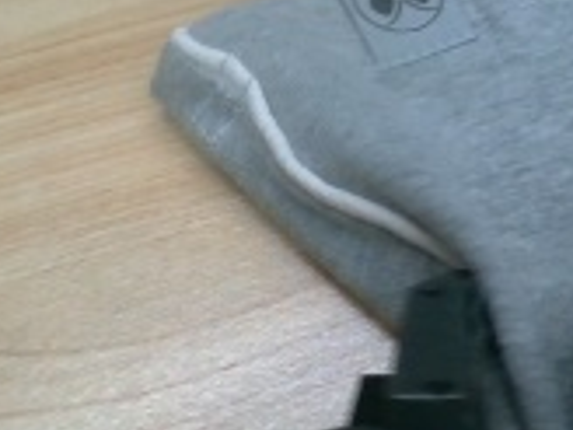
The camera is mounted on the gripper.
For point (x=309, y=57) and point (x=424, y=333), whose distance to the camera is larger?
Point (x=309, y=57)
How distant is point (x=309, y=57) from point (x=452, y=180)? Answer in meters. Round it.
0.03 metres
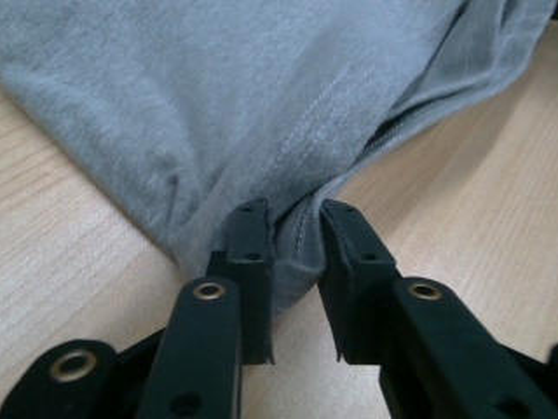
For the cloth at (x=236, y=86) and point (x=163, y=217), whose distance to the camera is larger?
The cloth at (x=236, y=86)
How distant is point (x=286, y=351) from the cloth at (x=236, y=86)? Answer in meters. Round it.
0.10 metres
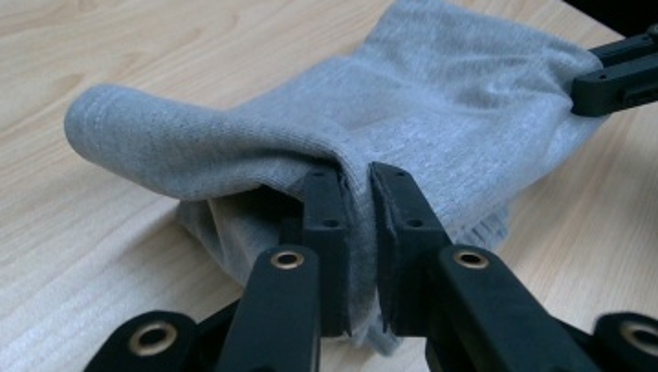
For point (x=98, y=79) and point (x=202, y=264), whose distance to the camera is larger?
Point (x=98, y=79)
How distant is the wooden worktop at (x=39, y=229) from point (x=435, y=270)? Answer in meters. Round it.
0.18 metres
